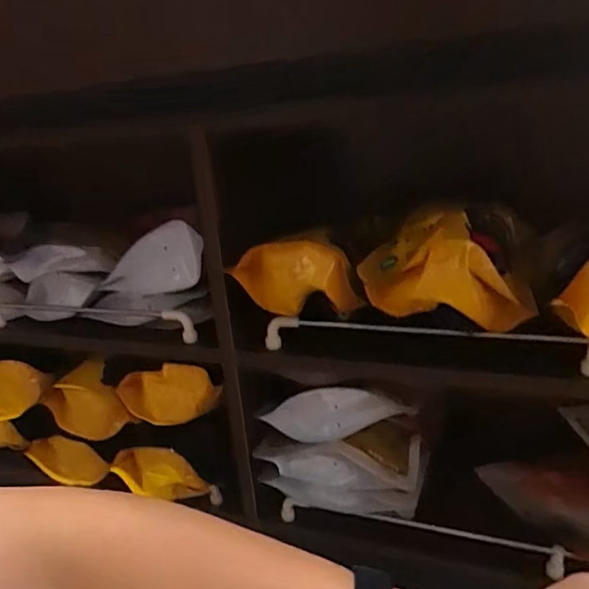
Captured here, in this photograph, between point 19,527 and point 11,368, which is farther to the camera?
point 11,368

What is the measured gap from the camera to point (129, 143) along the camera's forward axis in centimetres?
51.0

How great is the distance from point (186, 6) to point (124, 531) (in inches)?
18.37

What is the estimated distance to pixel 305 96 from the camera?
41.5 centimetres

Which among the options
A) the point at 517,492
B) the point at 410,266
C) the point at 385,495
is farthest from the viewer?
the point at 517,492

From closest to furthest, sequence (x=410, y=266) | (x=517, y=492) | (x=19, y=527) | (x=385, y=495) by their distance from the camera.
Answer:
(x=19, y=527) < (x=410, y=266) < (x=385, y=495) < (x=517, y=492)

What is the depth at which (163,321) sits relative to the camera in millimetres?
565

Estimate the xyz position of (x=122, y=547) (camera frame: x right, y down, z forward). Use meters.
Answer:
(-0.087, 0.128, 0.258)

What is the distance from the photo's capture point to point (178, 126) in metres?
0.461

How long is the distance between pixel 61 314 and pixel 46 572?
1.320 feet

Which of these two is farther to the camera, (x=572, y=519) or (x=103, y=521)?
(x=572, y=519)

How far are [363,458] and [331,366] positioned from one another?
0.102 meters

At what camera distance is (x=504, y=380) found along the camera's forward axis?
17.19 inches

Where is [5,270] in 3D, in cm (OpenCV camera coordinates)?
(-35.3, -2.9, 63.5)

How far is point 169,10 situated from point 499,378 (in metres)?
0.438

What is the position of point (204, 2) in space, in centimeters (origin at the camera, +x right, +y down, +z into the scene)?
(-8.7, -27.3, 53.0)

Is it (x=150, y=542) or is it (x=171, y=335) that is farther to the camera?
(x=171, y=335)

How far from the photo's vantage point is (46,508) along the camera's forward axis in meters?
0.259

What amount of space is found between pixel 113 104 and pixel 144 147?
2.46 inches

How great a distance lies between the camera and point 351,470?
1.753 feet

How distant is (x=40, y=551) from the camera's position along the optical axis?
9.57 inches

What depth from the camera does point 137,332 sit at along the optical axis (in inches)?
22.53

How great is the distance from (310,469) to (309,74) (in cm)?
36.5
